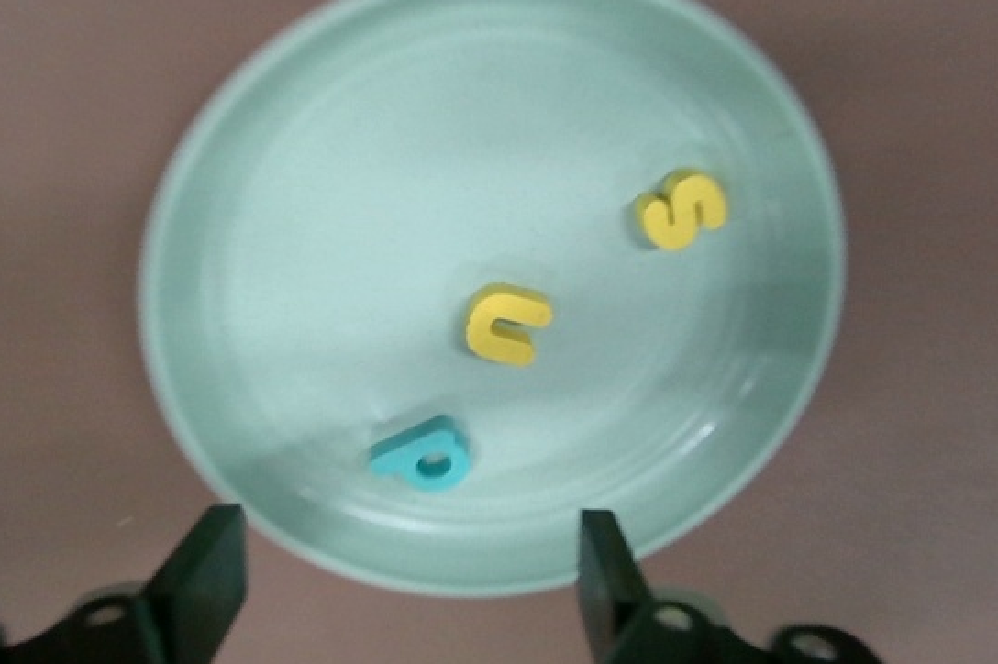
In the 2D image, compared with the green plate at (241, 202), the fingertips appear lower.
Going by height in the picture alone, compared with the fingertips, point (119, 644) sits lower.
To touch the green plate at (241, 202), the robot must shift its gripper 5.0 cm left, 7.6 cm up and 4.2 cm forward.
